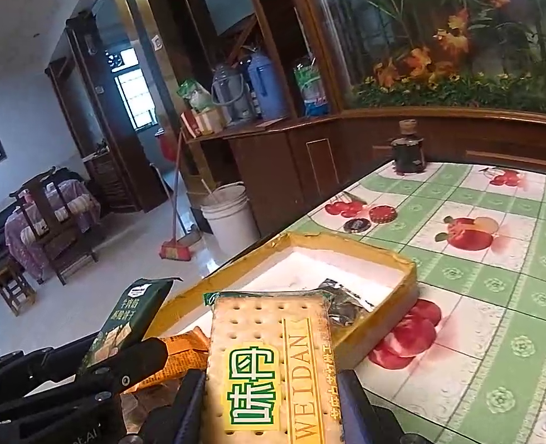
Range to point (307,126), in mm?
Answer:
Around 1497 millimeters.
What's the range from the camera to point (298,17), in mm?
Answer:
Close to 1489 millimeters.
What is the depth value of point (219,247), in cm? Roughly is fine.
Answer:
Around 232 centimeters.
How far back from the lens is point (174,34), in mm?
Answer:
1921 millimeters.
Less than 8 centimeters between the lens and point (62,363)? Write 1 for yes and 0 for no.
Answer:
0
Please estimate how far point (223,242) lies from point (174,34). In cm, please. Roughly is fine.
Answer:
Around 141 centimeters, point to point.
